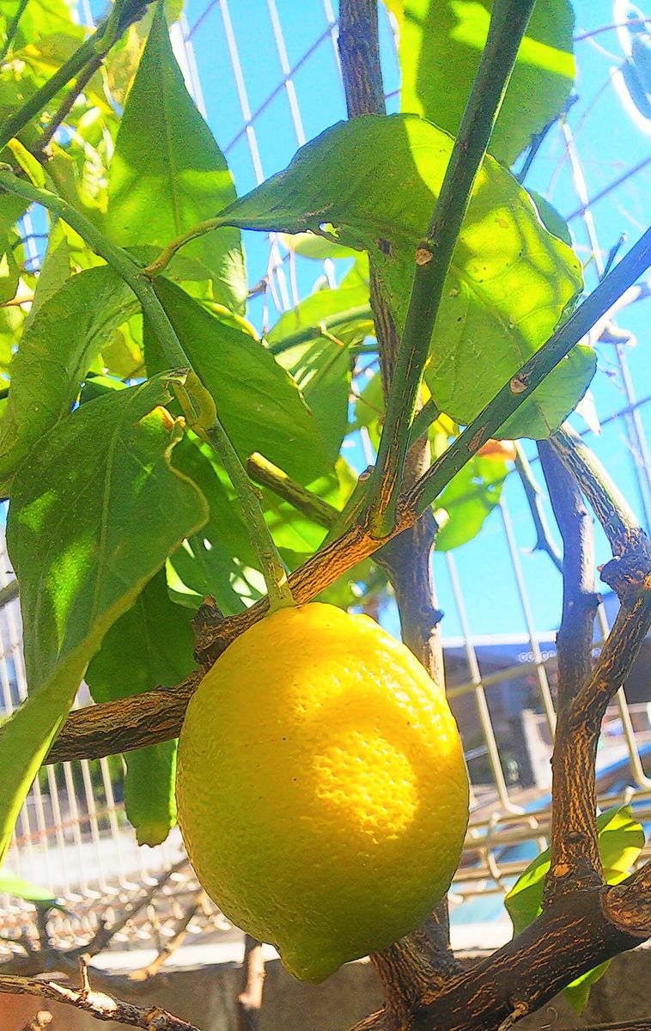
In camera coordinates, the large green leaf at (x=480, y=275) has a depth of 30.0cm.
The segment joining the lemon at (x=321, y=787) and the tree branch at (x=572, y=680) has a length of 12.8cm.
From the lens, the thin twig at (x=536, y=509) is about 45.5cm away.
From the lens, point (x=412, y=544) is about 41.6cm away.
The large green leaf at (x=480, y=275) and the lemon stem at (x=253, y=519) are 8.0cm apart.
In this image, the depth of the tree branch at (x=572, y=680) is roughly 36.6cm.
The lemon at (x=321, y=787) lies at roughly 26.1cm from the camera.
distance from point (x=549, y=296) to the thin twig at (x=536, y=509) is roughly 16.6cm
